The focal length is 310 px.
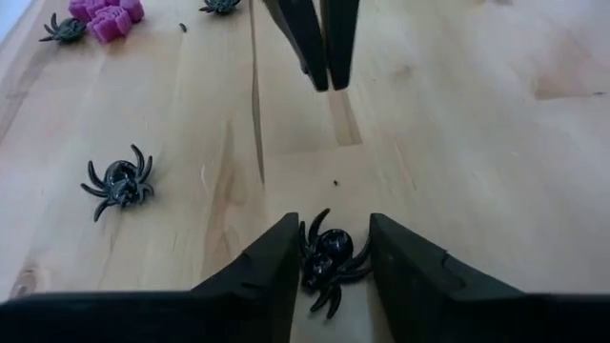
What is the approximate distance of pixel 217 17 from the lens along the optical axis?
194 mm

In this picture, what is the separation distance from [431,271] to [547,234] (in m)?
0.071

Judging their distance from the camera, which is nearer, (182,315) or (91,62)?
(182,315)

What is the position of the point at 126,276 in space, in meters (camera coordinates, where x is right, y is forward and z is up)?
(-0.062, 0.105, -0.035)

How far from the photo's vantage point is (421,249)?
7.7 cm

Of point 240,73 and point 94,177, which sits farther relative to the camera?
point 240,73

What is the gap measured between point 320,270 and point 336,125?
67 mm

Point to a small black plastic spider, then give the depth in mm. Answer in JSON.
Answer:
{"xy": [328, 259], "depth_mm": 102}

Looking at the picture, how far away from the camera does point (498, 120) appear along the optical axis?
137 mm

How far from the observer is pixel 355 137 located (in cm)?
13.5

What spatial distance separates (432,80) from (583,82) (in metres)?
0.072

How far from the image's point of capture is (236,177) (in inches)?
4.94

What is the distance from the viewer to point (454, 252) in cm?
10.5

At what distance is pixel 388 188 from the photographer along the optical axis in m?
0.120

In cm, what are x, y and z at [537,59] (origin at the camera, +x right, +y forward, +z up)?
(12.0, 16.0, 6.0)

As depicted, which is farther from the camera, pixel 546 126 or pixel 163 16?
pixel 163 16

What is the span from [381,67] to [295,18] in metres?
0.086

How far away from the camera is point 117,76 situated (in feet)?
0.539
